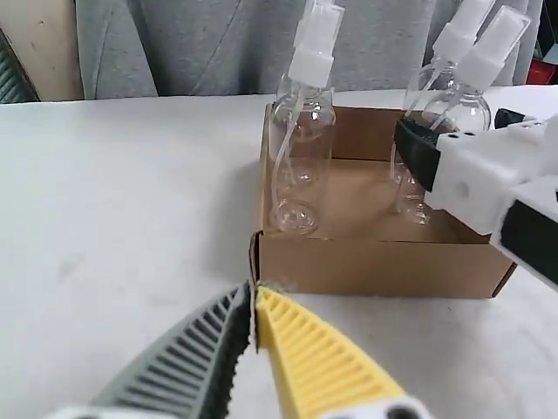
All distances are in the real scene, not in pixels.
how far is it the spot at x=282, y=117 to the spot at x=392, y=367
It's about 17.5 cm.
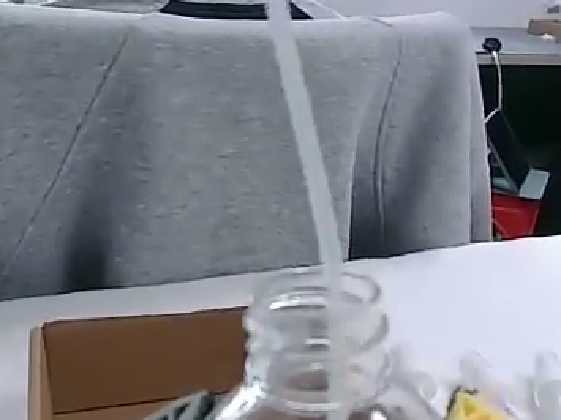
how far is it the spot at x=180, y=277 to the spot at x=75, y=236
It's about 8.4 cm.
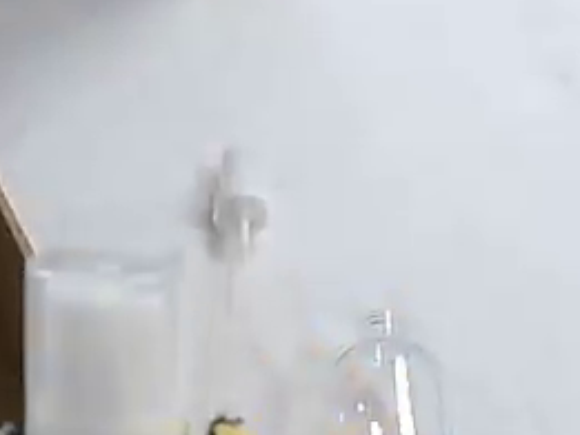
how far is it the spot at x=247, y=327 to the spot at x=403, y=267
It's about 7.2 cm.
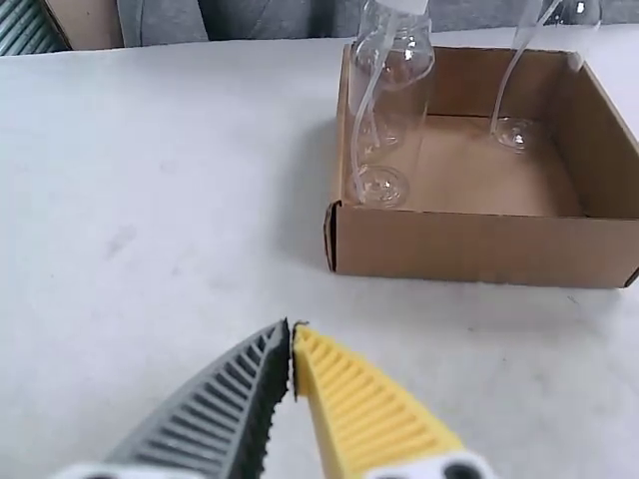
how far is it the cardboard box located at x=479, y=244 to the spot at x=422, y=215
It's about 4.0 cm.
